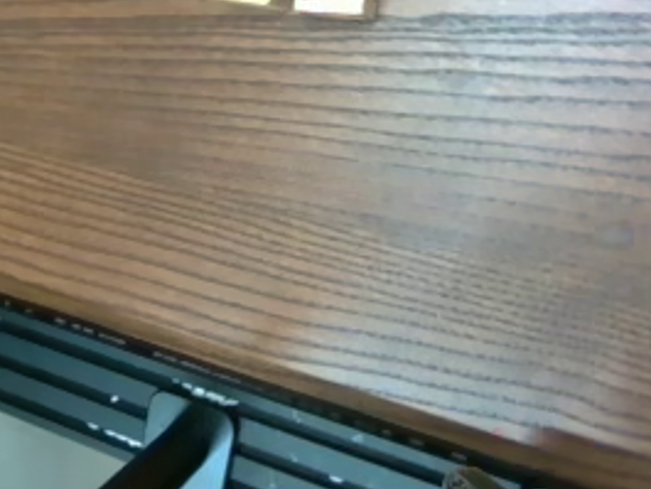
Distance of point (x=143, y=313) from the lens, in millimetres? I'd say 414 millimetres.
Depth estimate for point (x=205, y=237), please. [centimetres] 39.9 centimetres from the camera.
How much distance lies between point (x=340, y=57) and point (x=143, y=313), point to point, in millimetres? Approximately 166 millimetres.
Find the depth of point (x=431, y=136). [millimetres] Close to 364 millimetres.
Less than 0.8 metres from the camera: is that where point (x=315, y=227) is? yes
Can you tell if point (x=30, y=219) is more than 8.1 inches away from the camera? yes
